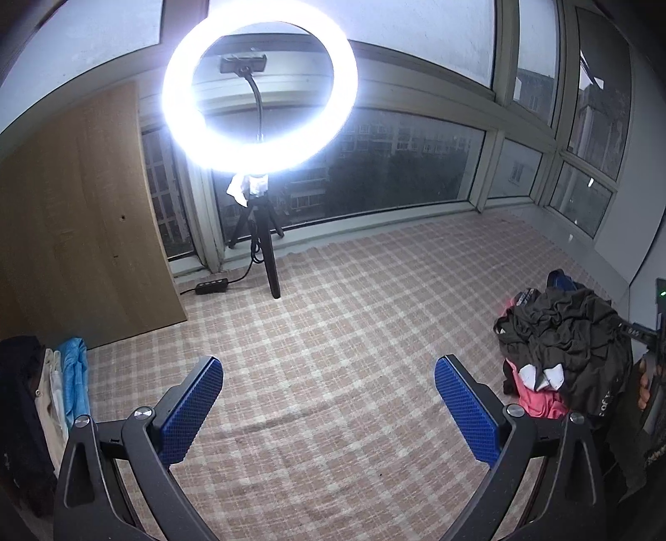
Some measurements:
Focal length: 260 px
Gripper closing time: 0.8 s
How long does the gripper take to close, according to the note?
0.8 s
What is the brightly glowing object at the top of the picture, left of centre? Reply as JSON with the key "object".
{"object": "ring light"}
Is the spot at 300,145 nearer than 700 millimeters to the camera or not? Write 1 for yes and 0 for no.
1
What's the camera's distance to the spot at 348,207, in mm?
664 millimeters
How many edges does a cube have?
12 edges
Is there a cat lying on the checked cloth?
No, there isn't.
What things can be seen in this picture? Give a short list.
Ring light on a tripod, windows, wooden panel, checked cloth, clothes, gripper jaws
